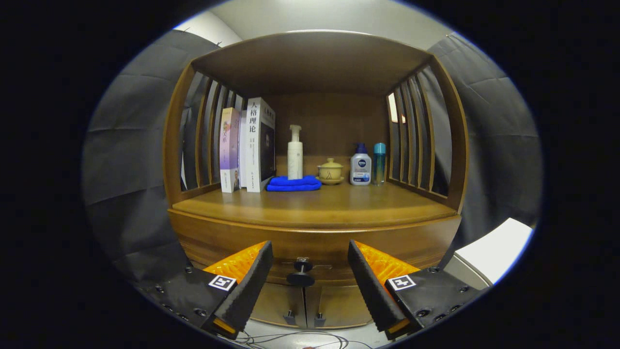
How far is the teal bottle at (379,162) away from the folded blue cloth at (293,183)?
1. 17.2 cm
2. 26.3 cm
2.
Now find how far the white-and-blue bottle at (361,166) is from the small yellow lidded cup at (331,172).
1. 40.7 cm
2. 9.0 cm
3. 19.2 cm
4. 4.2 cm
2.
Depth to the small yellow lidded cup at (331,172), please.
1. 44.3 cm
2. 25.9 cm
1.
distance camera the teal bottle at (379,162)
1. 141.4 cm
2. 24.8 cm
3. 79.2 cm
4. 44.3 cm
4.
farther from camera: the point at (330,250) or the white-and-blue bottle at (361,166)?
1. the white-and-blue bottle at (361,166)
2. the point at (330,250)
1.
What's the range from the camera to the folded blue cloth at (293,183)?
1. 54.0 cm
2. 37.9 cm
2.
Say the depth of the point at (318,187).
1. 24.3 cm
2. 38.7 cm
2.
Tell me the distance from the viewpoint to the white pump bottle at (295,152).
1. 18.4 cm
2. 28.0 cm
3. 42.7 cm
3.
